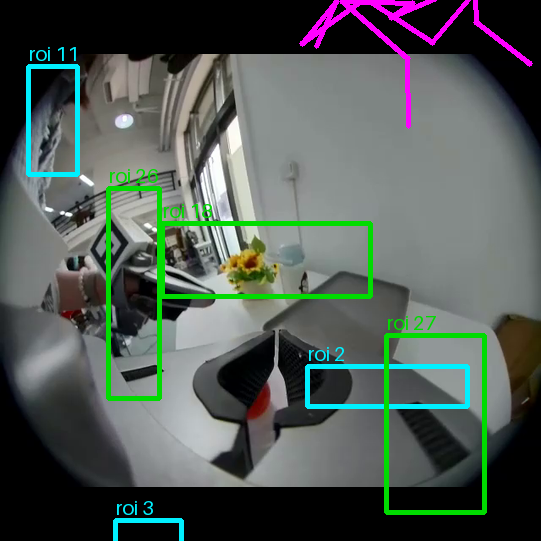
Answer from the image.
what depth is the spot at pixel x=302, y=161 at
Approx. 51 centimeters.
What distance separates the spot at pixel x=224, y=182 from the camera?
Approx. 157 centimeters.
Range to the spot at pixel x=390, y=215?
Approx. 35 centimeters.
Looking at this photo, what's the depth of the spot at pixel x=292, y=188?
Approx. 62 centimeters.
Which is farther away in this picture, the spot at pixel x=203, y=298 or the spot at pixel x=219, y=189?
The spot at pixel x=219, y=189.
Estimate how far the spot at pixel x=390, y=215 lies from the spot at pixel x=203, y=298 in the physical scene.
Approx. 59 centimeters.
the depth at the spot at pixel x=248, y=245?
Approx. 190 centimeters.
